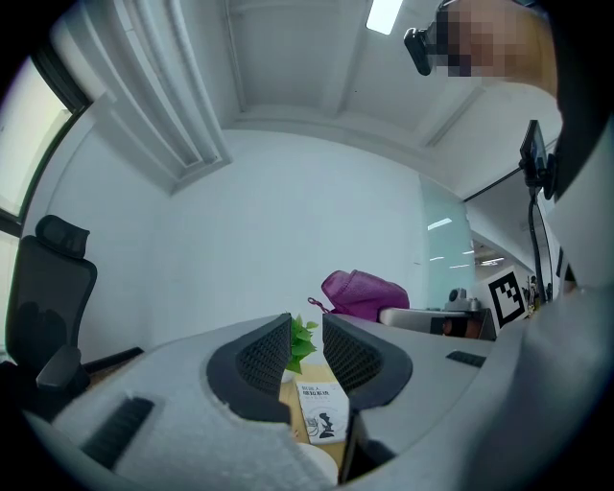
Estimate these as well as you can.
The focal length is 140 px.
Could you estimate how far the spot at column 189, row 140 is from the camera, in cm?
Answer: 93.2 cm or so.
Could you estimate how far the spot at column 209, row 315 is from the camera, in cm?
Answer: 89.8 cm or so.
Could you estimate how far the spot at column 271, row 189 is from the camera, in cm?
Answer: 115.6 cm or so.
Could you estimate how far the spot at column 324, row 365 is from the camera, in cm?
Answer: 57.2 cm or so.
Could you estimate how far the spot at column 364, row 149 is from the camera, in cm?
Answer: 157.7 cm or so.
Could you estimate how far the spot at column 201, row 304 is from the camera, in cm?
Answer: 91.0 cm or so.
